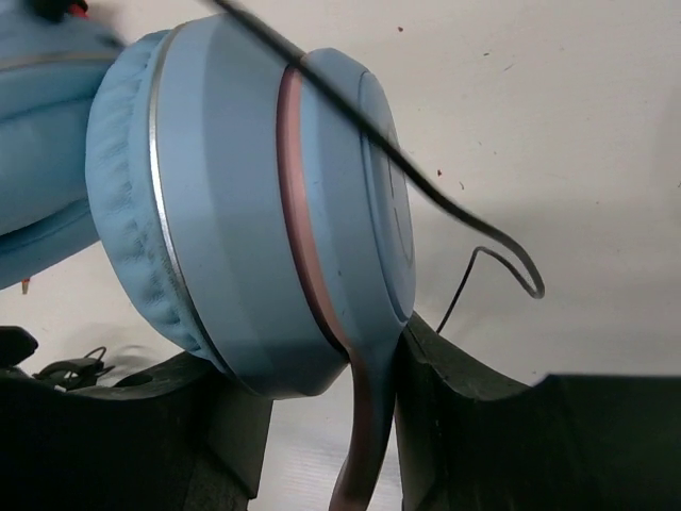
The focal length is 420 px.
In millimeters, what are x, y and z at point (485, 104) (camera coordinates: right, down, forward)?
(103, -112, 316)

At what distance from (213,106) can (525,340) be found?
27.2 cm

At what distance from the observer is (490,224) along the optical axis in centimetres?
30.5

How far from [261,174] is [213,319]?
3.1cm

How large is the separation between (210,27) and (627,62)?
31.2 cm

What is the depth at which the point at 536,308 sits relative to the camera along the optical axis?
0.29m

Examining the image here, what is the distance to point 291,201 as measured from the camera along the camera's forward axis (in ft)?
0.26

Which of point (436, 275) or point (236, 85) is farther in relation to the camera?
point (436, 275)

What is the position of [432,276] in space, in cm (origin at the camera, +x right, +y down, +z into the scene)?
(6.2, 1.8, 31.5)

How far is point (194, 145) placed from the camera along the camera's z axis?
7.8cm

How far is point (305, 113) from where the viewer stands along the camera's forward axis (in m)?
0.08

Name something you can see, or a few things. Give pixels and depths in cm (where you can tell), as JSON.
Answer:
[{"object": "headphones", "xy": [245, 212], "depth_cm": 8.0}, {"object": "cable", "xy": [426, 181]}]

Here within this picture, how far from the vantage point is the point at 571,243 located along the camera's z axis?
28.7 cm

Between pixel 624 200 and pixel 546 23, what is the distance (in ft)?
0.47

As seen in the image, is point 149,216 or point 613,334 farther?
point 613,334

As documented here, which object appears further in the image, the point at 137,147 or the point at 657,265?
the point at 657,265

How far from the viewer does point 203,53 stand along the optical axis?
0.08 meters

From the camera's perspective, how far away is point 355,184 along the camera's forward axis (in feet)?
0.27
